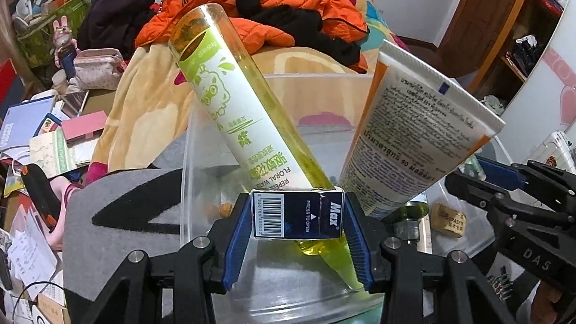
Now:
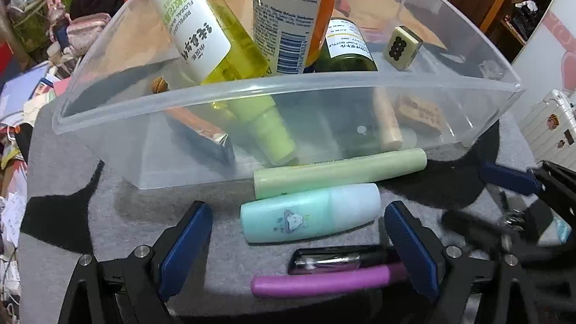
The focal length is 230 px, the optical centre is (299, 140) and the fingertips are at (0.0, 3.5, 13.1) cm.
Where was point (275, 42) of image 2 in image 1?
[367, 210]
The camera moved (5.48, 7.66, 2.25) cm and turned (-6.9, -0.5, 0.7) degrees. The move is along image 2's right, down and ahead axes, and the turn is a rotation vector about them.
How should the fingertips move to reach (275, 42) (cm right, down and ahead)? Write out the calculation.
In image 1: (367, 210)
Lens distortion: too large to triangulate
Depth by eye: about 11.1 cm
Right of the camera: about -1.2 cm
Down from the camera: about -5.1 cm
Offset = (right, down, depth) - fingertips = (-1.2, -5.1, 11.1) - (0.0, 3.5, 13.1) = (-1.2, -8.6, -2.0) cm
Between the fingers? no
